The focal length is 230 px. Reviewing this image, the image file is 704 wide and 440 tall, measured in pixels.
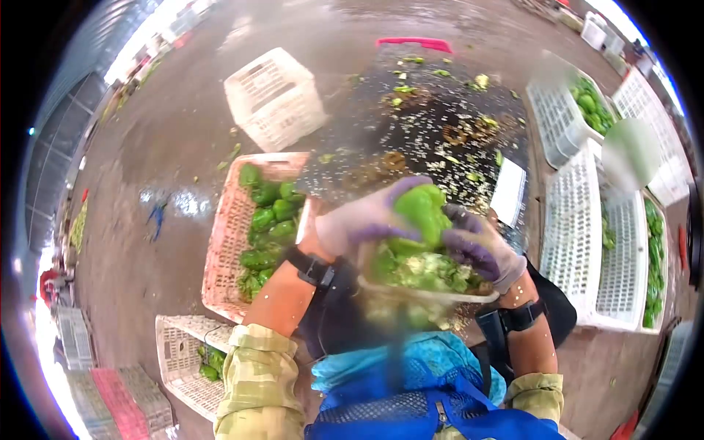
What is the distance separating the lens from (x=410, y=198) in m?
0.28

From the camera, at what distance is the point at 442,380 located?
304 mm

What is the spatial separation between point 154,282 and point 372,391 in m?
1.39

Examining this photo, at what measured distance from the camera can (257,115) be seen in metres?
0.75

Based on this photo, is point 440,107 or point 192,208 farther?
point 192,208

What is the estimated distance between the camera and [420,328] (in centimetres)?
72.6

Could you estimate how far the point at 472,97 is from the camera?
571 millimetres

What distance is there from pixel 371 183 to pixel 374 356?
38.5 centimetres

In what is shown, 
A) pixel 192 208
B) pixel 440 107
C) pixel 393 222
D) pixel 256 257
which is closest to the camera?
pixel 393 222

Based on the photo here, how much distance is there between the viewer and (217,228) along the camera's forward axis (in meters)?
0.64

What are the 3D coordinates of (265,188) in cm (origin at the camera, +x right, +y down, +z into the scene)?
(-34.0, -16.9, 75.5)

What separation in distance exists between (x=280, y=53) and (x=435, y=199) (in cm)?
115.5

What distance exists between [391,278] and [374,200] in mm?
364

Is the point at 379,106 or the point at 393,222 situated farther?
the point at 379,106

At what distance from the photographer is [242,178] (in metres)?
0.70

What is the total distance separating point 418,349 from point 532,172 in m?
0.89

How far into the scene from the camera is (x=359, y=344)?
488 millimetres

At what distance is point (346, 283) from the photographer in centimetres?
31.7

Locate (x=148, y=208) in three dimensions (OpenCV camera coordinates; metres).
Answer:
(-1.416, -0.177, 1.008)

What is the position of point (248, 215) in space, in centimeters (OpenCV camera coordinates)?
(-42.9, -7.7, 79.6)

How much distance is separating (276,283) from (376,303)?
0.59 metres

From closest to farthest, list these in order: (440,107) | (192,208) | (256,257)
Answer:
(440,107), (256,257), (192,208)
